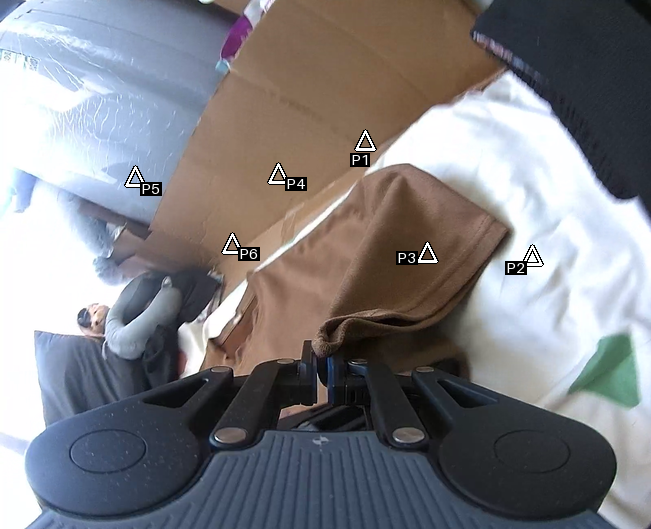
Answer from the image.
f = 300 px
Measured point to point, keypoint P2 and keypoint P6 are twenty-five inches apart.
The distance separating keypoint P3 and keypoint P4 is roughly thirteen inches.
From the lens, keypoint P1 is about fourteen inches away.
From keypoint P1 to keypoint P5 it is eighteen inches.
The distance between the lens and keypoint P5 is twenty inches.
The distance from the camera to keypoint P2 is six inches.
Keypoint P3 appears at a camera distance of seven inches.
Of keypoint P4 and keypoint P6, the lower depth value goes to keypoint P4.
